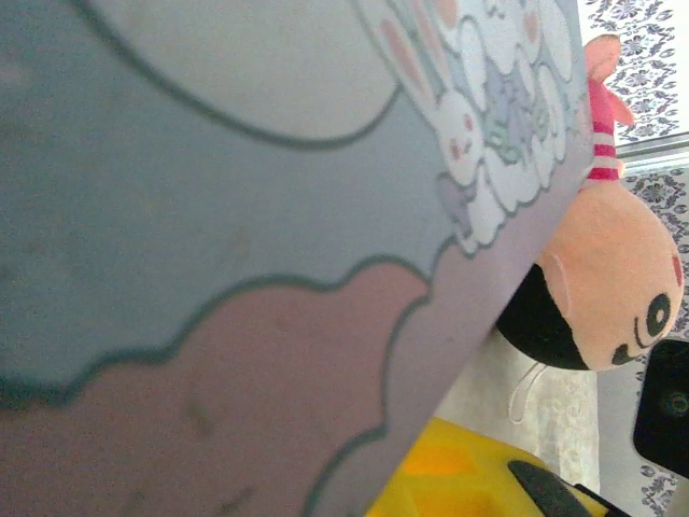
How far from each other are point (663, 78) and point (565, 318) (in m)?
0.498

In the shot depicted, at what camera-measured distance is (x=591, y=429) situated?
487 mm

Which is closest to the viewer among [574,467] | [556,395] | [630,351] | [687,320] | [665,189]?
[630,351]

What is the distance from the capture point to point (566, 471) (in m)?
0.382

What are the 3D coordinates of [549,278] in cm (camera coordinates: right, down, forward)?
(10.0, 0.8, 19.8)

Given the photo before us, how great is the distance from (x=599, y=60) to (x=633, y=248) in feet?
0.325

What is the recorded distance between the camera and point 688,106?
1.803 feet

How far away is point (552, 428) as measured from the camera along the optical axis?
0.356m

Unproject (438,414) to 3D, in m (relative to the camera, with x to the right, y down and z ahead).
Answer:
(0.048, 0.072, 0.200)

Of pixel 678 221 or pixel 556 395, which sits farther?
pixel 678 221

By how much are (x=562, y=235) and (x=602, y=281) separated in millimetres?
29

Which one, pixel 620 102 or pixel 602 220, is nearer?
pixel 602 220

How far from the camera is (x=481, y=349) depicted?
0.804 ft

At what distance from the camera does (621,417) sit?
57.0cm

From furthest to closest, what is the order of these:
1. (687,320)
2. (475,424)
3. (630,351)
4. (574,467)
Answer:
(687,320) → (574,467) → (475,424) → (630,351)

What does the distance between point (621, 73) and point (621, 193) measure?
0.402 metres

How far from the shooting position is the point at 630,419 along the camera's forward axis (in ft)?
1.849

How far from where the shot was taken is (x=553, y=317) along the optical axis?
0.202 meters

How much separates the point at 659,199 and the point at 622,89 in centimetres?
18.9

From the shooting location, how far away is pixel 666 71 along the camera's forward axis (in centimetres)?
50.2

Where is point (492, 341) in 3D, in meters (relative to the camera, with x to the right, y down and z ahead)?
(0.095, 0.049, 0.258)

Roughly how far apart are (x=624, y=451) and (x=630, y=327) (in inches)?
19.20

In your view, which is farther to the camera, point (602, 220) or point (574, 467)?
point (574, 467)
